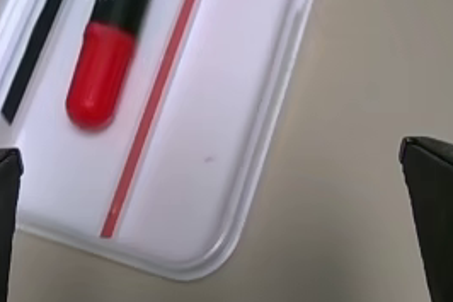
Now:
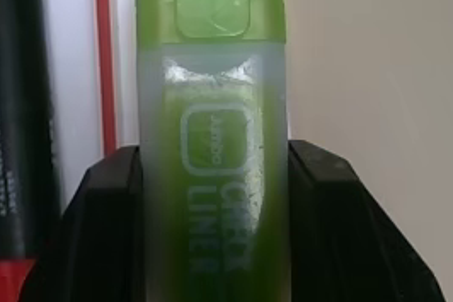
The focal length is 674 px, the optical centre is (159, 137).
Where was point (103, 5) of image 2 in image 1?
out of view
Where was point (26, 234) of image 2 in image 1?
[124, 15]
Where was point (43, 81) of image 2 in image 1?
out of view
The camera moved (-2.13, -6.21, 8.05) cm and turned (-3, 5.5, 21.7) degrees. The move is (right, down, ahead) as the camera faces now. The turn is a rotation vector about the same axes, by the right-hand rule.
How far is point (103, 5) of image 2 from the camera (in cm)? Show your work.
Same point in image 1: out of view, so can't triangulate
Depth ≈ 16.1 cm
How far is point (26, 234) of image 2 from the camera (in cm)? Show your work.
Same point in image 1: (124, 15)
Lens distortion: small
Without the rotation = (124, 15) rotated by (3, -5.5, -21.7) degrees = (9, 12)
Parallax in y = 12 − 234 = -222 px
Pixels from centre = 12 − 137 = -125 px
Depth = (focal length × move down − pixels from centre × move ahead) / parallax = (674 × (-6.21) − (-125) × 8.05) / (-222) = (-4185.54 − (-1006.25)) / (-222) = -3179.29 / (-222) = 14.3 cm
